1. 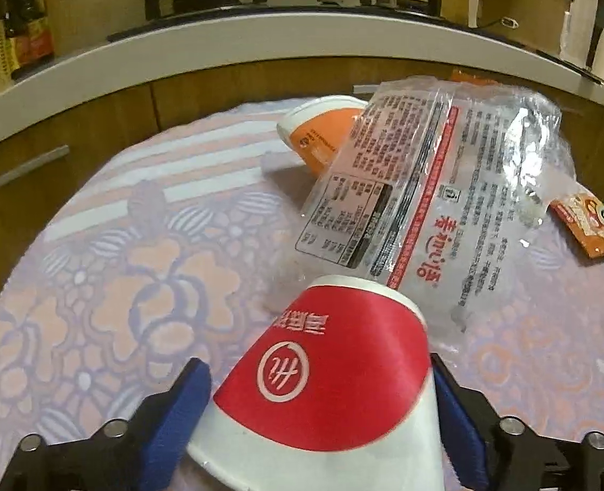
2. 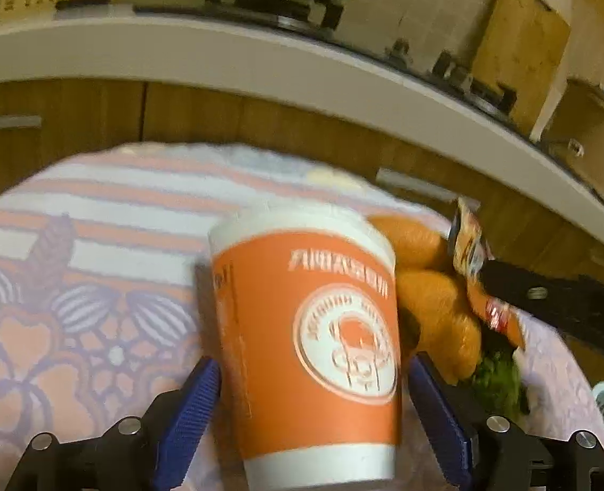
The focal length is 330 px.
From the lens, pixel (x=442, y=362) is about 14.6 centimetres away.
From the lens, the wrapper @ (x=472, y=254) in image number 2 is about 18.5 centimetres away.
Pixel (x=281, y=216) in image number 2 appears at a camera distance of 13.4 centimetres.
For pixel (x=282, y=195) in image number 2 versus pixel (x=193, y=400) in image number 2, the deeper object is pixel (x=282, y=195) in image number 2.
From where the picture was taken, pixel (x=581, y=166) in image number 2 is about 52.8 centimetres away.
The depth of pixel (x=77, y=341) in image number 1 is 13.1 centimetres.
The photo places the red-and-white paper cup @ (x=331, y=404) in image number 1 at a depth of 7.9 centimetres.
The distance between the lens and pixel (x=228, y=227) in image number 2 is 13.9 centimetres.
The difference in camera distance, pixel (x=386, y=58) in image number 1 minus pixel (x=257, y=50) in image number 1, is 5.8 centimetres.
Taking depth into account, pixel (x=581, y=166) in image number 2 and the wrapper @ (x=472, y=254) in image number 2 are 65.9 centimetres apart.
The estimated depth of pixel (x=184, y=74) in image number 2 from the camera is 22.3 centimetres.
